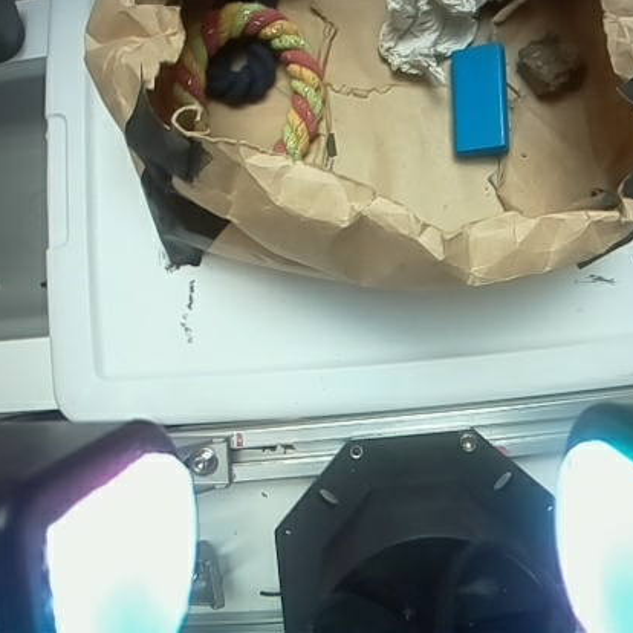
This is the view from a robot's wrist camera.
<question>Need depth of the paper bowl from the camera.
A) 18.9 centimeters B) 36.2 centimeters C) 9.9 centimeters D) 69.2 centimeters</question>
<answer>A</answer>
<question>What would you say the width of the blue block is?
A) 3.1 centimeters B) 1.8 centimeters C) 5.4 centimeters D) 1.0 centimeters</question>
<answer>A</answer>
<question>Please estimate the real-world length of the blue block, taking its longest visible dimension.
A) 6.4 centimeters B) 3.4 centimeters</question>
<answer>A</answer>
